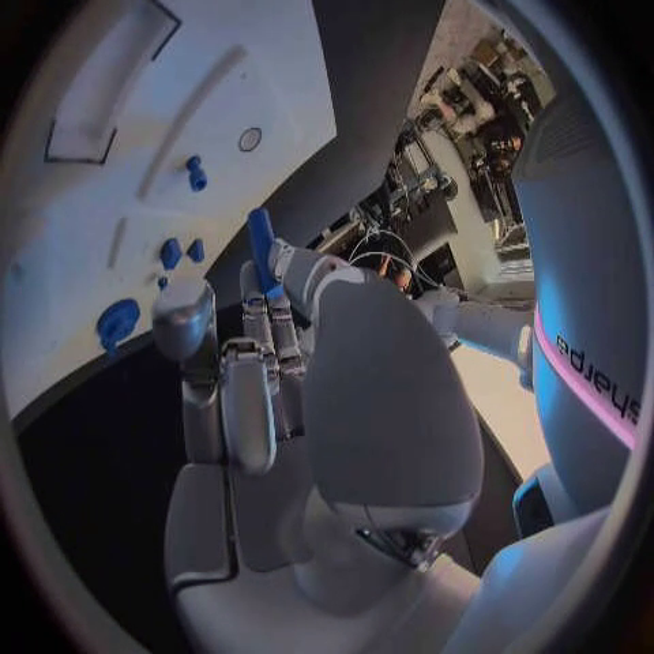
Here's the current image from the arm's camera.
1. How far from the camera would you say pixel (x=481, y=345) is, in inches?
12.9
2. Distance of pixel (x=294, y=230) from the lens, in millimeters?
406
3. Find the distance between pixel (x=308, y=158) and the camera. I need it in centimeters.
20.3
